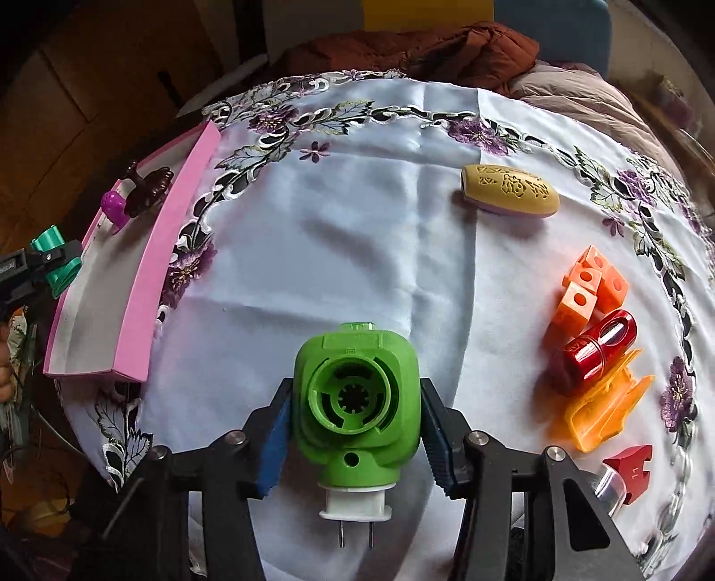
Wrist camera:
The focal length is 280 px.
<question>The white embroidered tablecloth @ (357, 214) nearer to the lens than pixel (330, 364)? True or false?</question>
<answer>False.</answer>
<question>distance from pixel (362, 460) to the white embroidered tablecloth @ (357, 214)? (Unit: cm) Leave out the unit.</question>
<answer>14.3</answer>
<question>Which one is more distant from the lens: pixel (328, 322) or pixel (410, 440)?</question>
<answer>pixel (328, 322)</answer>
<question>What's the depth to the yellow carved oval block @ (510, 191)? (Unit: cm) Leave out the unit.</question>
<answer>14.2</answer>
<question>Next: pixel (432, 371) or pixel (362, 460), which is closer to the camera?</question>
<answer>pixel (362, 460)</answer>
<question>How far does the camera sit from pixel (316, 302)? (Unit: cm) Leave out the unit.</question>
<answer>14.9</answer>
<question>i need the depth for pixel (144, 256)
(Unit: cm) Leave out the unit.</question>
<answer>14.7</answer>
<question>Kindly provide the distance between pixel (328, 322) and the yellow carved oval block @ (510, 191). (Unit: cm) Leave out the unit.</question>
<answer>13.8</answer>
